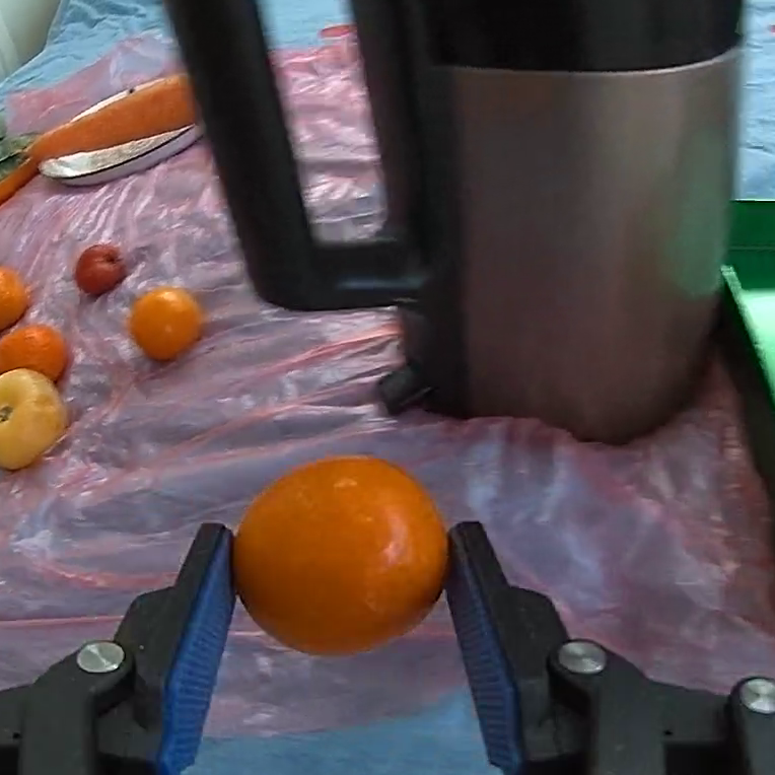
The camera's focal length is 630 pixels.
Input: If the photo is rotated 90 degrees clockwise, which ends up farther right: the big yellow fruit located at (21,407) or the orange located at (343,549)?
Options: the orange | the big yellow fruit
Output: the big yellow fruit
Input: To move the view from the big yellow fruit located at (21,407) over to the orange located at (343,549), should the camera pan right or left?
Options: right | left
Output: right
Input: Suppose a lens blur is added that grows stronger with distance from the camera. Which of the big yellow fruit located at (21,407) or the orange located at (343,549) would be less blurred?
Options: the orange | the big yellow fruit
Output: the orange
Input: Is pulling the big yellow fruit located at (21,407) to the right in the photo a way to move it away from the orange located at (343,549)?
Options: no | yes
Output: no
Input: After mirroring the image left-to-right, which would appear higher, the orange located at (343,549) or the big yellow fruit located at (21,407)?
Options: the orange | the big yellow fruit
Output: the big yellow fruit
